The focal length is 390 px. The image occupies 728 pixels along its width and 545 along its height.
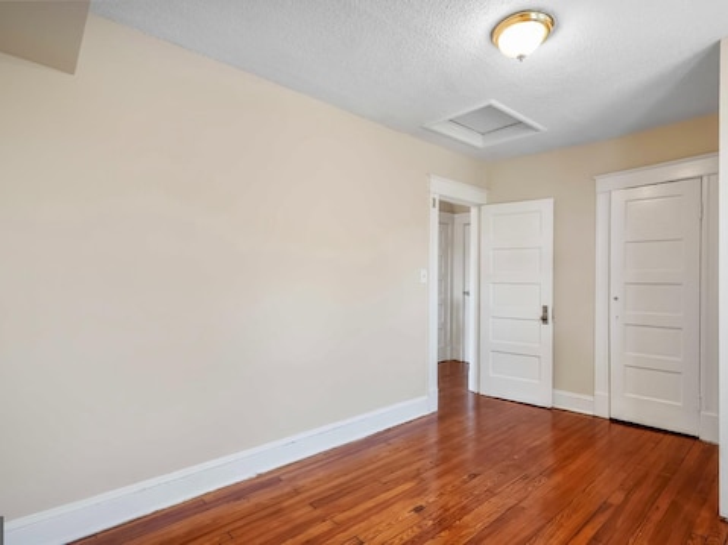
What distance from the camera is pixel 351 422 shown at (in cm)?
317

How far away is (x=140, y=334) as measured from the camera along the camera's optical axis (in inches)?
88.1

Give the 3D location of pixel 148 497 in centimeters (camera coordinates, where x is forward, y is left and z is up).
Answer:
(223, 114, -121)

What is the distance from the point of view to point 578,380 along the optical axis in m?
3.68

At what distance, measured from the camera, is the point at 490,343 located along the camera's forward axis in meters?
4.28

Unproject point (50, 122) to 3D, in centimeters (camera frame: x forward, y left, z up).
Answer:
(202, 147, 71)

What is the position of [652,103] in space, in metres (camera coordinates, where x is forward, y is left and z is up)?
(2.74, -2.17, 1.26)

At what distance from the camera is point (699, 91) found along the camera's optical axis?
2518 mm

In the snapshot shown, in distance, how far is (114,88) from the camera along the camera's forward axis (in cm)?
218

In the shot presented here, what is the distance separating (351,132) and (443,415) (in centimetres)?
270

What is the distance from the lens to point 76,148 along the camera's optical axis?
6.82 ft

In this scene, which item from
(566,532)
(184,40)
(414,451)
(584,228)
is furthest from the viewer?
(584,228)

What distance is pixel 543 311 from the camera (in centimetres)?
388

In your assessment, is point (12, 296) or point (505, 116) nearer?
point (12, 296)

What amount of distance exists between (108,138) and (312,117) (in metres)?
1.31

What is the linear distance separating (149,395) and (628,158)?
413 cm

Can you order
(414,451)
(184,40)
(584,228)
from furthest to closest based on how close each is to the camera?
(584,228), (414,451), (184,40)

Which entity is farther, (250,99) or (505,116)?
(505,116)

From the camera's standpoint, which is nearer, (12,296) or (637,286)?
(12,296)

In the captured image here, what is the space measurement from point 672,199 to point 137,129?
393cm

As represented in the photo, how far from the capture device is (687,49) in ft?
6.74

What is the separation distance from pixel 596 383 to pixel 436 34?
3.31m

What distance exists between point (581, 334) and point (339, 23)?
337 cm
